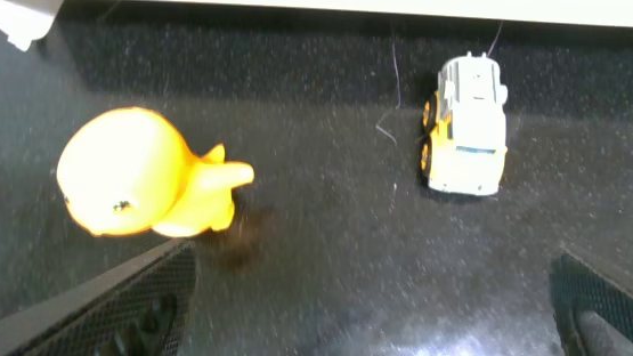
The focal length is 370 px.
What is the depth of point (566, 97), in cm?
36.4
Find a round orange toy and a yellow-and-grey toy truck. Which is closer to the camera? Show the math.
Round orange toy: at (138, 174), depth ≈ 19.6 cm
Yellow-and-grey toy truck: at (468, 127), depth ≈ 27.3 cm
Compare the depths: 19.6 < 27.3
Closer to the camera: round orange toy
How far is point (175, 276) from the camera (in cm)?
8.9
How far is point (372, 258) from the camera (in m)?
0.300
